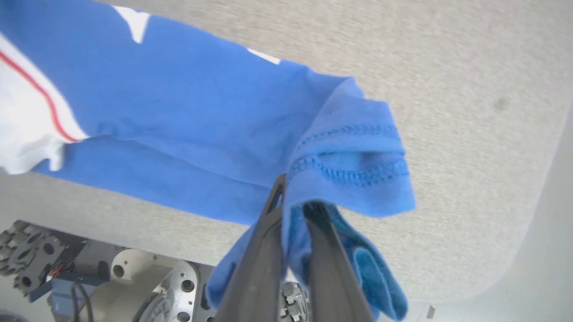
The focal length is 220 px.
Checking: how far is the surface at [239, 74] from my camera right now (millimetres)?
167 mm

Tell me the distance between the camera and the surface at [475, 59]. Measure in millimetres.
184 mm

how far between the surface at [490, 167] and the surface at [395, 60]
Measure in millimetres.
135 mm

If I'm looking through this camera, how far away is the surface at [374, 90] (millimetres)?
181 mm

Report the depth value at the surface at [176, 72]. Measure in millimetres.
165 mm

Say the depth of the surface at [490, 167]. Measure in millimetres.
200 mm

